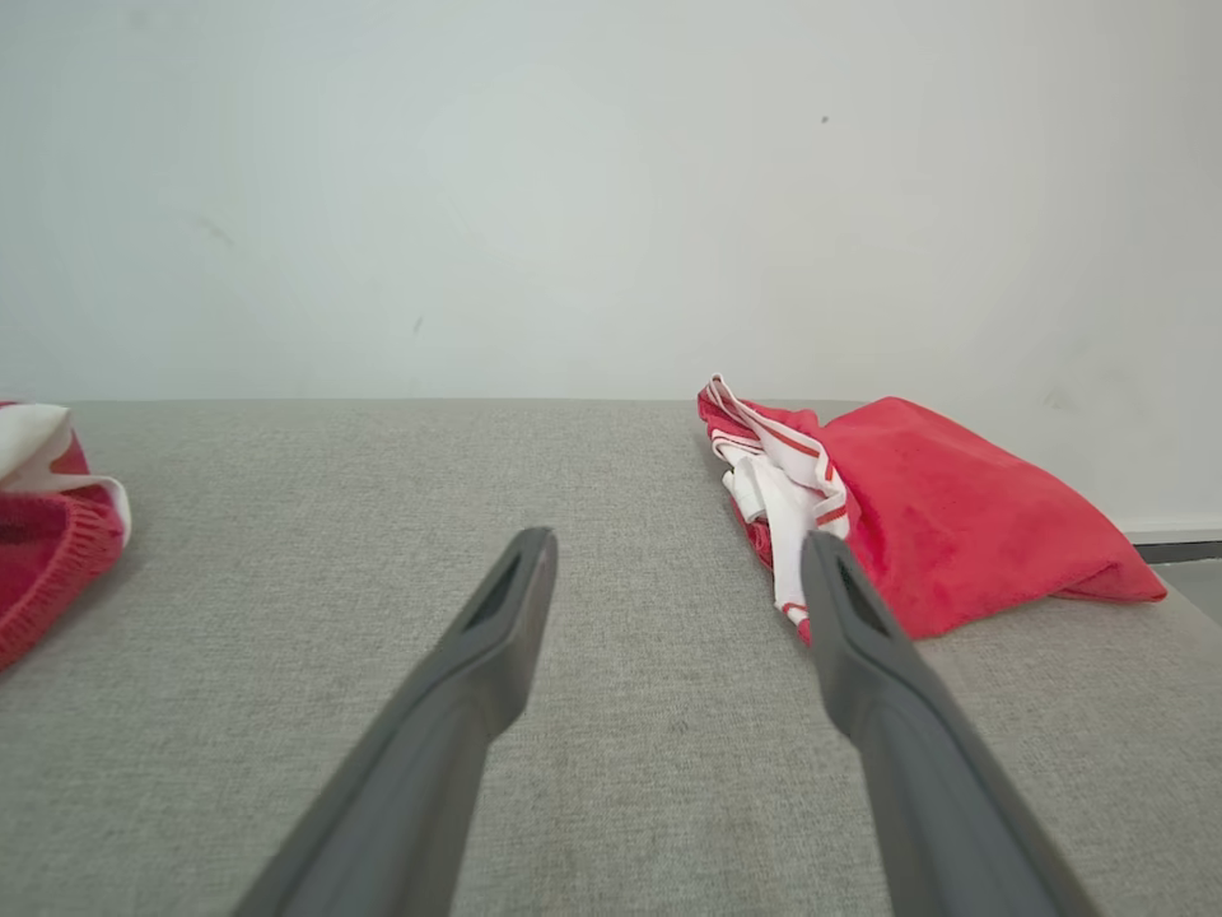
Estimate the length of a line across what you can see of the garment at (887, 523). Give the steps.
True size ~ 19.2 cm
Opposite edges: (735, 505), (1138, 555)
Apparent size = sqrt((1138 - 735)**2 + (555 - 505)**2) = 406 px
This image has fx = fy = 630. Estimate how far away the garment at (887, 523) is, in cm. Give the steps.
Distance from the camera = focal length * true size / apparent size = 630 * 19.2 / 406 = 29.8 cm
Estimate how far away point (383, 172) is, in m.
0.534
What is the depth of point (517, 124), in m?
0.531
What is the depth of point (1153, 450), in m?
0.808
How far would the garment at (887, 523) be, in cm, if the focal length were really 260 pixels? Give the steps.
Distance from the camera = focal length * true size / apparent size = 260 * 19.2 / 406 = 12.3 cm
